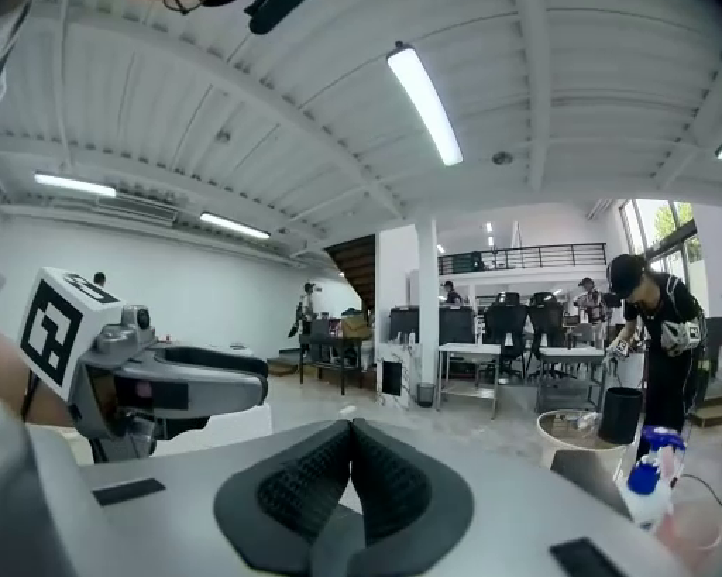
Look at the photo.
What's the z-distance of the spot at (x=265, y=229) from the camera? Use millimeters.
Roughly 4256 millimeters from the viewpoint.
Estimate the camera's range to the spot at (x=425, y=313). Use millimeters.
Looks like 3161 millimeters.
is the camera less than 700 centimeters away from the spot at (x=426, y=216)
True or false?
True.
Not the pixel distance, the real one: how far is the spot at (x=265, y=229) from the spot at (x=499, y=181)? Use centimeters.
About 429 centimeters, straight-line.
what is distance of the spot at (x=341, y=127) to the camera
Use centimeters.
About 204 centimeters from the camera.
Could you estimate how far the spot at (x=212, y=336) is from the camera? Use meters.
4.14 meters, roughly.
